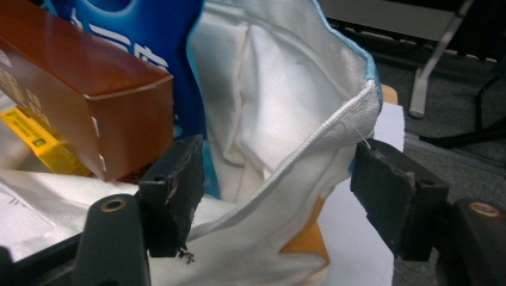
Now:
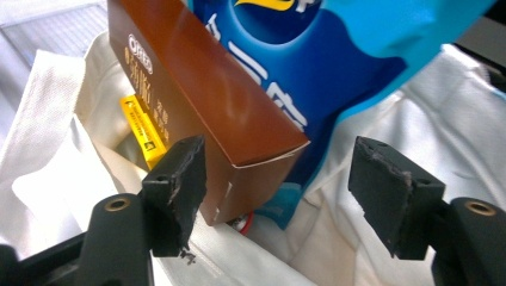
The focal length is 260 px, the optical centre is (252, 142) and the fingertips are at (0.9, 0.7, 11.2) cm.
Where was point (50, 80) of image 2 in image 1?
out of view
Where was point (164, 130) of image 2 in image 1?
[43, 117]
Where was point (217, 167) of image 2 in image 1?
[79, 109]
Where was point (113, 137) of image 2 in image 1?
[8, 159]
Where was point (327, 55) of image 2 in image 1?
out of view
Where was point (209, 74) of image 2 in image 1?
[70, 50]
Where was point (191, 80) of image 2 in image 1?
[50, 56]
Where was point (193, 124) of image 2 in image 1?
[58, 89]
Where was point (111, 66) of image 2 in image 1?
out of view
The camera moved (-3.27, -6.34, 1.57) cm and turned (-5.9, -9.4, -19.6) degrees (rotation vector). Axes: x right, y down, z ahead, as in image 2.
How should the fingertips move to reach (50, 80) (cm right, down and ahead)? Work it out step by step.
In image 1: out of view, so can't triangulate
Estimated depth ~ 13.8 cm
Right of the camera = (x - centre x) * depth / focal length = (50 - 252) * 13.8 / 260 = -10.7 cm
Down from the camera = (y - centre y) * depth / focal length = (80 - 142) * 13.8 / 260 = -3.3 cm
Offset = (right, down, depth) - fingertips = (-10.7, -3.3, 13.8) - (0.9, 0.7, 11.2) = (-11.6, -4.0, 2.6) cm
Between the fingers? no
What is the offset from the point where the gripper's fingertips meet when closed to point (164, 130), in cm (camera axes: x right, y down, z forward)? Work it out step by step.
In image 1: (43, 117)
Lens distortion: small
Without the rotation = (43, 117) rotated by (5.9, 9.4, 19.6) degrees = (123, 37)
Disparity in y = 37 - 130 = -93 px
Pixels from centre = 37 - 142 = -105 px
Depth = (focal length * move down - pixels from centre * move ahead) / disparity = (260 * (-6.34) - (-105) * 1.57) / (-93) = (-1648.4 - (-164.85)) / (-93) = -1483.55 / (-93) = 16.0 cm
Right of the camera = (x - centre x) * depth / focal length = (164 - 252) * 16.0 / 260 = -5.4 cm
Down from the camera = (y - centre y) * depth / focal length = (130 - 142) * 16.0 / 260 = -0.7 cm
Offset = (right, down, depth) - fingertips = (-5.4, -0.7, 16.0) - (0.9, 0.7, 11.2) = (-6.3, -1.4, 4.8) cm
Between the fingers? no
